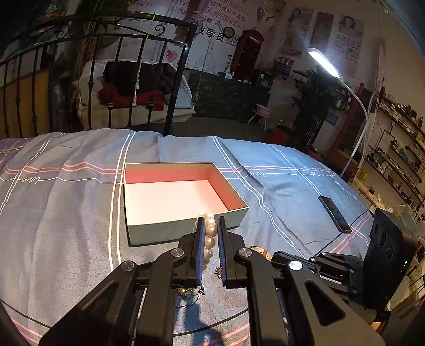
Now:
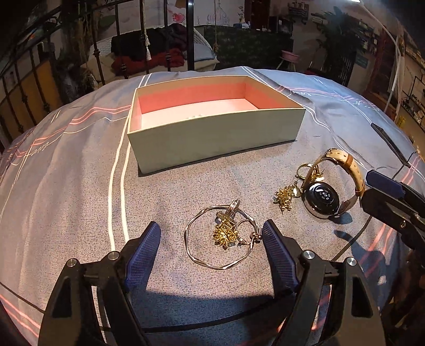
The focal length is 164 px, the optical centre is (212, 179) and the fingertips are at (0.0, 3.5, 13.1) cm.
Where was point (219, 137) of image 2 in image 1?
[183, 229]
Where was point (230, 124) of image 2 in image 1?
[193, 223]
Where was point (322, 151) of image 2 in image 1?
[257, 237]
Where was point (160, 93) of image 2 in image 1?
[143, 170]
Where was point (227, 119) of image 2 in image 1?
[191, 221]
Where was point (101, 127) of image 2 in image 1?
[93, 189]
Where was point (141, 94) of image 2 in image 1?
[128, 169]
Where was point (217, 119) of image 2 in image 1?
[184, 221]
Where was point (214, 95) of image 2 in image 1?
[185, 176]
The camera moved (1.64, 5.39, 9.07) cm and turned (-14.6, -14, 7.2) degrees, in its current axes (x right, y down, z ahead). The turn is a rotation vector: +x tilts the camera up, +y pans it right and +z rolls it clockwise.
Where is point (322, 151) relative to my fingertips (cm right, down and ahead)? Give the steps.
Match in image 1: (257, 237)
Lens distortion: too large to triangulate
Depth by eye ~ 17.3 cm
Right of the camera ~ 14.1 cm
Down from the camera ~ -3.5 cm
Offset = (right, down, depth) - fingertips = (14.1, -3.5, 17.3) - (0.0, 3.5, 13.1) = (14.1, -7.0, 4.2) cm
Would the fingertips close on that exact spot? no
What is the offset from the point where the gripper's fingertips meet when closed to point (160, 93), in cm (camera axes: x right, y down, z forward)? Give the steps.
Match in image 1: (143, 170)
Lens distortion: too large to triangulate
Depth by eye ~ 22.6 cm
Right of the camera ~ -8.3 cm
Down from the camera ~ -13.7 cm
Offset = (right, down, depth) - fingertips = (-8.3, -13.7, 22.6) - (0.0, 3.5, 13.1) = (-8.3, -17.2, 9.5) cm
Would the fingertips close on that exact spot? no
